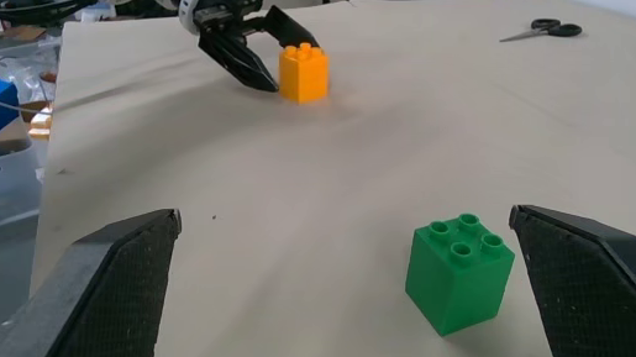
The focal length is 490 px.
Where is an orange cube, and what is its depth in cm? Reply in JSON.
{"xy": [303, 73], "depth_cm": 41.9}
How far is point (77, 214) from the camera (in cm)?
28.9
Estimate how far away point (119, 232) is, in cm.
8.1
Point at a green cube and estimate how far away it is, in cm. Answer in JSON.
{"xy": [460, 271], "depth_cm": 20.1}
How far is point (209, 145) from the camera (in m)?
0.362
